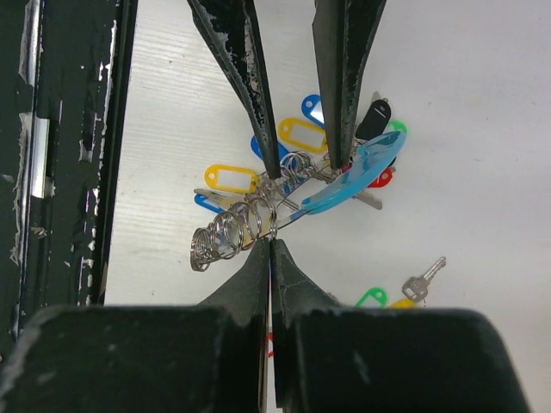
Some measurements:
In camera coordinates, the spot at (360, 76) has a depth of 4.2 inches.
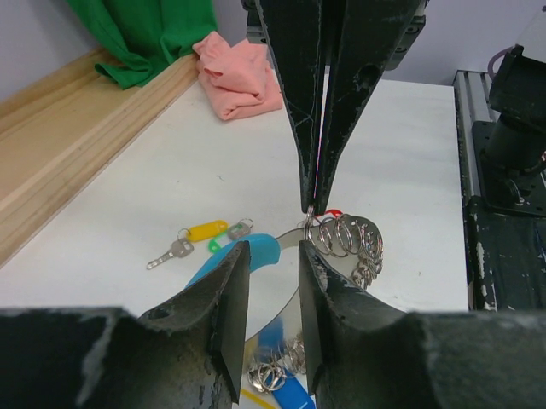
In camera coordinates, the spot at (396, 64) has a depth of 6.3 inches.
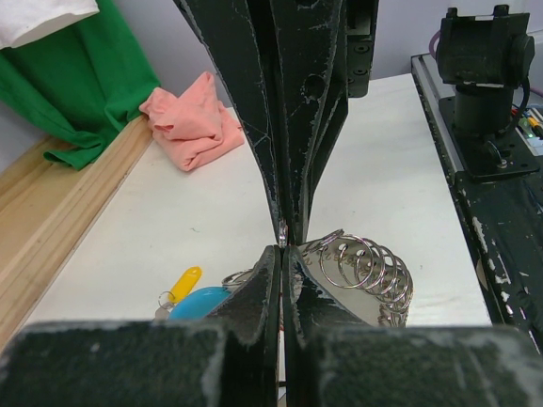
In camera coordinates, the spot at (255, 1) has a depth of 4.2 inches.
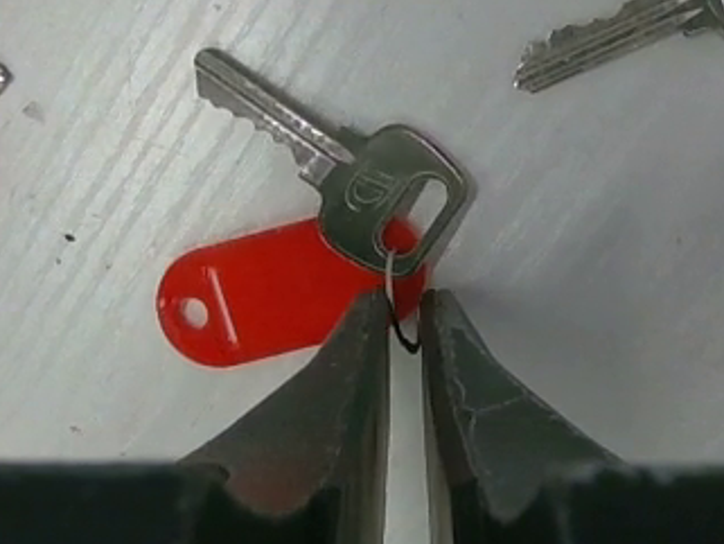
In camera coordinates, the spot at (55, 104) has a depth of 6.2 inches.
